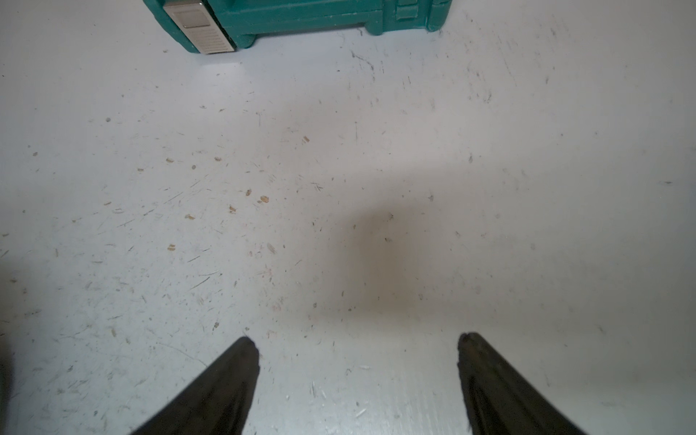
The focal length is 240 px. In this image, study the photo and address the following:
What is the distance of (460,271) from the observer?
0.16 m

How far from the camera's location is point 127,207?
0.650 feet

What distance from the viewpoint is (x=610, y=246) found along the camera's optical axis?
159mm

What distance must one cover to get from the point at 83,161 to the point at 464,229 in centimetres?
32.1

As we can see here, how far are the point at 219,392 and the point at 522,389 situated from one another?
86mm

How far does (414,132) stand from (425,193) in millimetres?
48

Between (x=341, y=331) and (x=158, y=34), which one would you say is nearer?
(x=341, y=331)

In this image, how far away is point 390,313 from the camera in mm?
161

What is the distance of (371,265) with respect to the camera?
169mm

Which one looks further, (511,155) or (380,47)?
(380,47)

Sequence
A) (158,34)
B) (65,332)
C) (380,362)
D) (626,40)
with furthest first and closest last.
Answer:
1. (158,34)
2. (626,40)
3. (65,332)
4. (380,362)

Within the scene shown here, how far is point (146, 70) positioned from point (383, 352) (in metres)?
0.31

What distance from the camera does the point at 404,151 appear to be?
7.43 inches

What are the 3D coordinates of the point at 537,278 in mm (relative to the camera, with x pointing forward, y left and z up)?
(158, -119, -40)

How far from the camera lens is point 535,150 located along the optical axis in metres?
0.18

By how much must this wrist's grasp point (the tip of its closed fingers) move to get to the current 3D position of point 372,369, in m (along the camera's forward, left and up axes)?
(0.059, -0.007, -0.041)

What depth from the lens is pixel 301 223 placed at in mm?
182

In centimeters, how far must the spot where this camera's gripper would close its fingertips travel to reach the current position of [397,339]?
7.1

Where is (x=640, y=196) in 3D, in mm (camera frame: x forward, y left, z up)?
(165, -195, 10)

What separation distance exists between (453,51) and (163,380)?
31.8 centimetres

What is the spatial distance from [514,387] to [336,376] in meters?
0.12

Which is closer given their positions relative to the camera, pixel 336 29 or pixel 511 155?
pixel 511 155

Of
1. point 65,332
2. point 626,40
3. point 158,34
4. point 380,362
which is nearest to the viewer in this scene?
point 380,362

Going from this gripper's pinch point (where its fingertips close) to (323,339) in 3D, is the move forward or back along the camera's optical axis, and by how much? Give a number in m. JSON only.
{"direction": "forward", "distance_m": 0.066}

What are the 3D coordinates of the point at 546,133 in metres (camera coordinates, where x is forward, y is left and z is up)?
(0.183, -0.144, 0.056)

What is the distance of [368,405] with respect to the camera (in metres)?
0.15

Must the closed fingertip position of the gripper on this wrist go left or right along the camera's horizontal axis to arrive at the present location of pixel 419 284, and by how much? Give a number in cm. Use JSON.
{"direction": "right", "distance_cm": 3.9}
